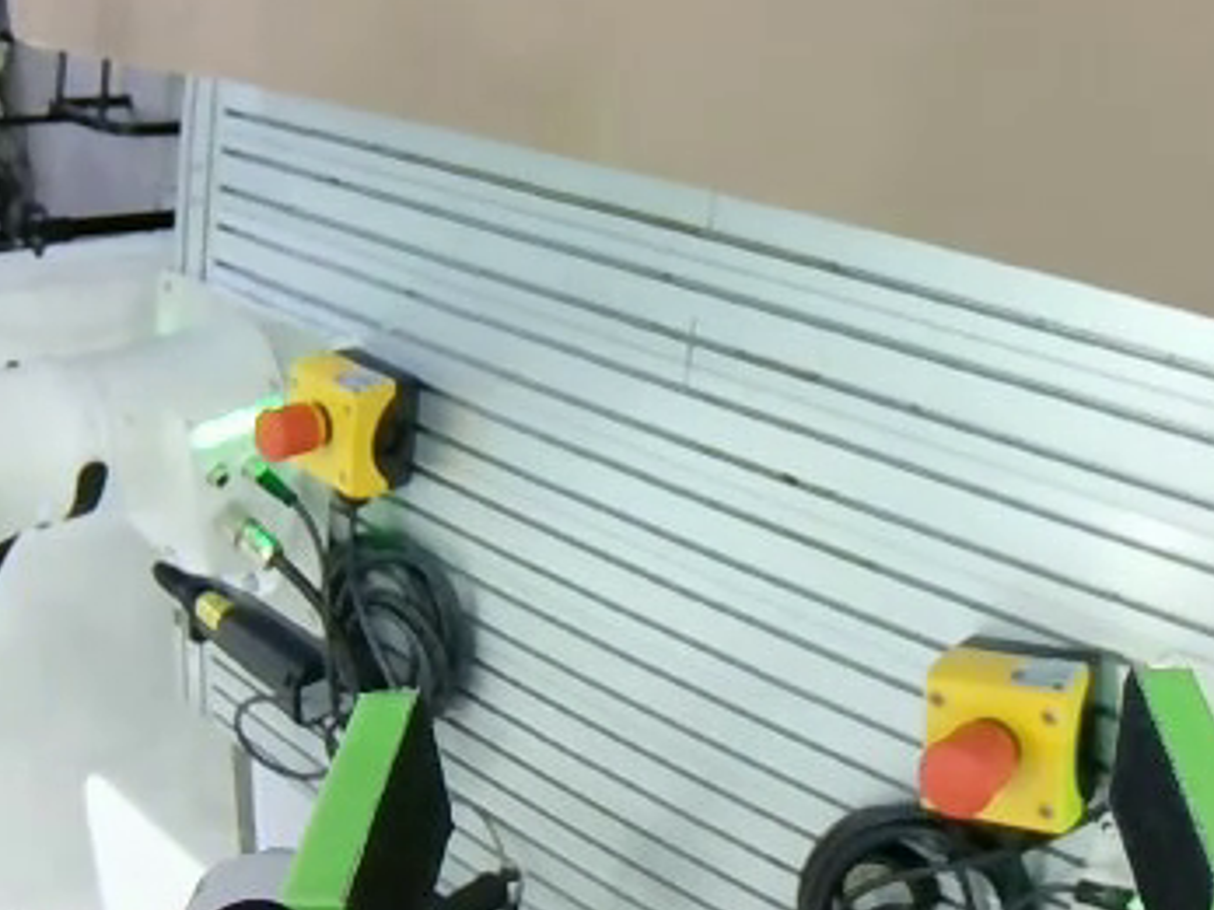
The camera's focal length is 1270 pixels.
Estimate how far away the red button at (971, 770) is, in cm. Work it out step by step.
Real span ≈ 4.1 cm
Opposite edges: (921, 770), (1012, 770)
Span in pixels = 1012 - 921 = 91 px
Depth = focal length * real span / span in pixels = 1270 * 4.1 / 91 = 57.2 cm
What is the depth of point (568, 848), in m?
0.836
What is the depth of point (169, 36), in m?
0.729
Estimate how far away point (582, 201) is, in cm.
74.3
